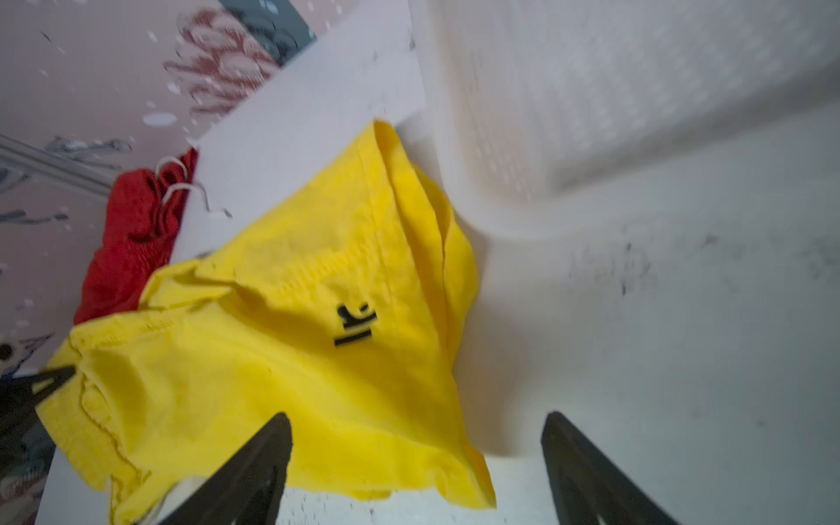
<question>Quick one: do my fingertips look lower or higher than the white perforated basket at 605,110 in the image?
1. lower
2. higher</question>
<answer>1</answer>
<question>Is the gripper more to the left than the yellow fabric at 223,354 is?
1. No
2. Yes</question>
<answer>1</answer>
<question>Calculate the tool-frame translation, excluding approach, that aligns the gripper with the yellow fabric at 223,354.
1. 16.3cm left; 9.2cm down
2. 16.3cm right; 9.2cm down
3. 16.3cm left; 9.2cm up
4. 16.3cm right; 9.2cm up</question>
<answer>1</answer>
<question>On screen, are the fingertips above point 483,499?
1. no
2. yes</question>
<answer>2</answer>
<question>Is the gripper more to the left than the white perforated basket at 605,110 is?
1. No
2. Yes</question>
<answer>2</answer>
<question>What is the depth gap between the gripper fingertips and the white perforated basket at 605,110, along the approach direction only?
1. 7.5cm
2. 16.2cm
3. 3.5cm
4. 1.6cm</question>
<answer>2</answer>
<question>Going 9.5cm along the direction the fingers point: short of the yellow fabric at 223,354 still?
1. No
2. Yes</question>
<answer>2</answer>
